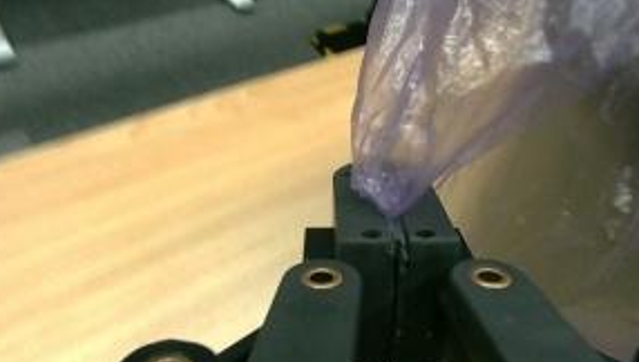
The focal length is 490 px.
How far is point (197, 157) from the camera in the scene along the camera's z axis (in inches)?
12.04

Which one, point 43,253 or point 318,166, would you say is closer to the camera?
point 43,253

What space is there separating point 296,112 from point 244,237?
0.392ft

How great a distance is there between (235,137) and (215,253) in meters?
0.095

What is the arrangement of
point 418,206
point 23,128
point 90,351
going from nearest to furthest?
1. point 418,206
2. point 90,351
3. point 23,128

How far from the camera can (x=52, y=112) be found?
4.090 ft

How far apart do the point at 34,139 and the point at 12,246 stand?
3.539 feet

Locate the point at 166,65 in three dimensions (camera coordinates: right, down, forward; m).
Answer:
(-0.445, -0.335, 1.445)

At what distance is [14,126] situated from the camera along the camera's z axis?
1197mm

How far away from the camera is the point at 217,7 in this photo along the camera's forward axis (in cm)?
170.7

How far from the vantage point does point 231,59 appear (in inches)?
59.66

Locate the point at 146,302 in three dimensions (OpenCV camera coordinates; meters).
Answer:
(-0.083, 0.058, 0.233)

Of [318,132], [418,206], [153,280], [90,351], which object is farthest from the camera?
[318,132]

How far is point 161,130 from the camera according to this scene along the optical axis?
319 millimetres

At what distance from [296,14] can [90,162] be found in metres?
1.572

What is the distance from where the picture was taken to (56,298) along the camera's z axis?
0.230 meters

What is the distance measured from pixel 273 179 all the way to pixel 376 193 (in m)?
0.206

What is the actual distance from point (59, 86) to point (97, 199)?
1220mm

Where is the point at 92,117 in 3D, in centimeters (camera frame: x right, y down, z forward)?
(-57.5, -16.1, 125.8)

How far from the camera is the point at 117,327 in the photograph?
8.77 inches

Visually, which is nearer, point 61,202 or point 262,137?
point 61,202

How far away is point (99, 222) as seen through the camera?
0.861 ft
